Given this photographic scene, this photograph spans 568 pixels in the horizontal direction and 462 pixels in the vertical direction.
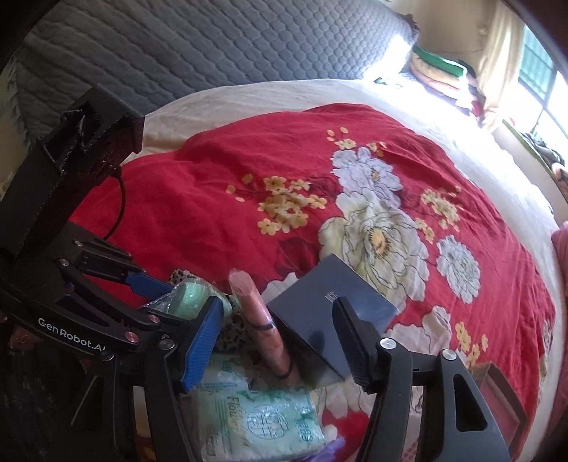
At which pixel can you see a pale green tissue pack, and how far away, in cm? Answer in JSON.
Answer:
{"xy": [263, 419], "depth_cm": 9.8}

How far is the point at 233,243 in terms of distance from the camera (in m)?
0.232

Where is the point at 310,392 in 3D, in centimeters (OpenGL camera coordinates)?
(2.7, -13.1, -15.9)

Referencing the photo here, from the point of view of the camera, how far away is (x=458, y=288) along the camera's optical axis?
0.731 feet

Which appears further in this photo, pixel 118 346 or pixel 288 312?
pixel 288 312

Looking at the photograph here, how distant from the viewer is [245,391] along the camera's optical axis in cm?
11.5

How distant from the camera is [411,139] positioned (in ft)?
1.314

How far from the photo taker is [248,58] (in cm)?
47.9

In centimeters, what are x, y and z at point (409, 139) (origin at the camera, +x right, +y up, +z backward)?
(29.8, 24.0, -40.1)

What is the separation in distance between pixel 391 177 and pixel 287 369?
349 millimetres

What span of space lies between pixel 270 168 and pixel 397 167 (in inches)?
9.67

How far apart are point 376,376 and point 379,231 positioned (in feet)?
0.748

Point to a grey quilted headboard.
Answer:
(213,46)

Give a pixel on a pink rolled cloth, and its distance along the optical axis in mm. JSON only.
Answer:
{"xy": [259, 320], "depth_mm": 115}

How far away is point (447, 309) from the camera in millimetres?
203

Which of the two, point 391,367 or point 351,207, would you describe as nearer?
point 391,367

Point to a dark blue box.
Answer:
(327,305)

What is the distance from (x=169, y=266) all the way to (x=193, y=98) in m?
0.467

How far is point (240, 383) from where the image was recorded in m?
0.120

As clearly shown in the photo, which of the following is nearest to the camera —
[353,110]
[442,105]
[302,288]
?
[302,288]

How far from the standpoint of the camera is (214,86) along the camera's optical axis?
0.483 m
